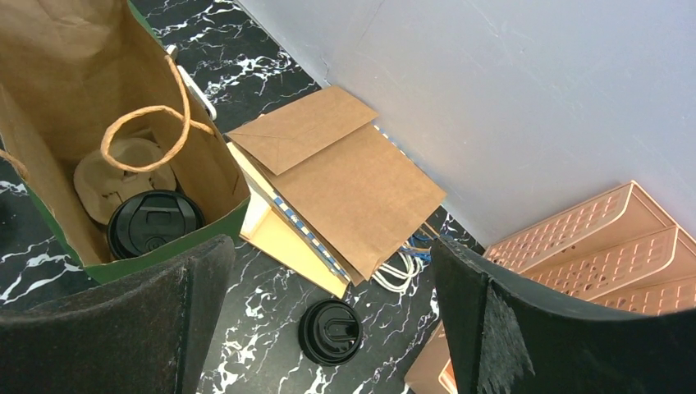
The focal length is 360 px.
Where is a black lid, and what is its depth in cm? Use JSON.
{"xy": [329, 323], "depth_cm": 48.1}
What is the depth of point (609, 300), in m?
0.573
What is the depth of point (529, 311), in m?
0.072
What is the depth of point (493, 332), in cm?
8.8
